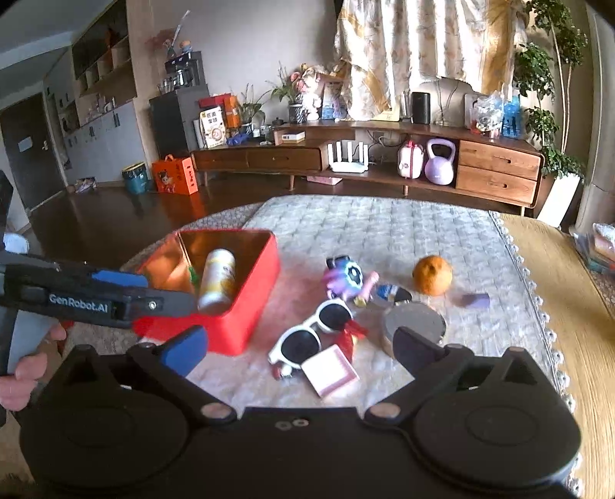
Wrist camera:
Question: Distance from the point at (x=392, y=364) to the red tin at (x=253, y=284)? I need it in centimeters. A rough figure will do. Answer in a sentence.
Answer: Between the red tin at (x=253, y=284) and the point at (x=392, y=364), the distance is 18 cm.

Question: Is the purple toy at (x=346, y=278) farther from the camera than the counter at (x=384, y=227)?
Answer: nope

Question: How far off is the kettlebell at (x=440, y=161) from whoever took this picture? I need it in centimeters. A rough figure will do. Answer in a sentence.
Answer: The estimated depth of the kettlebell at (x=440, y=161) from the camera is 141 cm.

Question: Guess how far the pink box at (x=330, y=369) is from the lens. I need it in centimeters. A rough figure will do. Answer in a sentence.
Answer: Measured from the camera, the pink box at (x=330, y=369) is 27 cm away.

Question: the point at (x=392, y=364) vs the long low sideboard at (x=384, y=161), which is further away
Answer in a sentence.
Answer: Given the point at (x=392, y=364) and the long low sideboard at (x=384, y=161), the farther one from the lens is the long low sideboard at (x=384, y=161).

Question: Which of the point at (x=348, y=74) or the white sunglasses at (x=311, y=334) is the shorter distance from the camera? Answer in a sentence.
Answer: From the camera's viewpoint, the closer of the point at (x=348, y=74) and the white sunglasses at (x=311, y=334) is the white sunglasses at (x=311, y=334).

